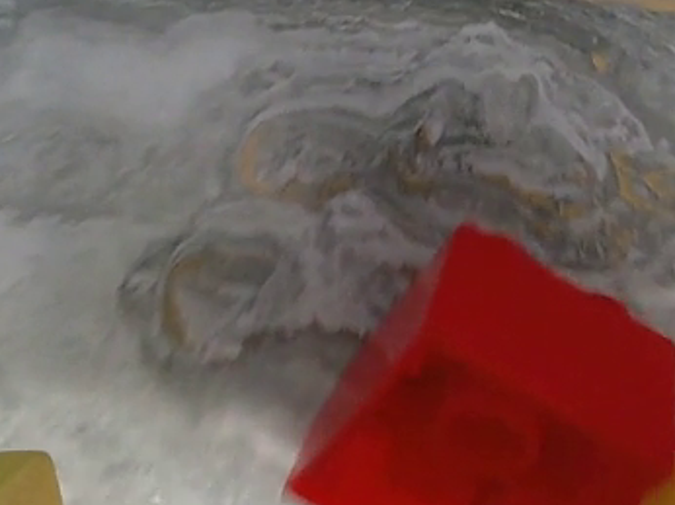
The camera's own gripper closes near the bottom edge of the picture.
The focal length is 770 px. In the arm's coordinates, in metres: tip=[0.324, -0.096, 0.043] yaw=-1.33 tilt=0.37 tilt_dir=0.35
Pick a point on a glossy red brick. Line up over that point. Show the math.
Glossy red brick: pixel (494, 412)
Where the gripper would land: (350, 467)
Gap right in the picture ≈ 0.017 m
Gap up in the picture ≈ 0.011 m
Picture right, in the arm's axes = (cos(yaw), sin(yaw)) = (cos(-1.33), sin(-1.33)) = (0.238, -0.971)
Picture up, in the arm's axes = (-sin(yaw), cos(yaw)) = (0.971, 0.238)
Move = gap right · picture right + gap up · picture up = 0.017 · (0.238, -0.971) + 0.011 · (0.971, 0.238) = (0.015, -0.014) m
Target = tip + move = (0.324, -0.096) + (0.015, -0.014) = (0.339, -0.110) m
Distance to move = √(0.015² + (-0.014)²) = 0.021 m
Lined up before the move (within 0.02 m)? 0.021 ≥ 0.02, so no
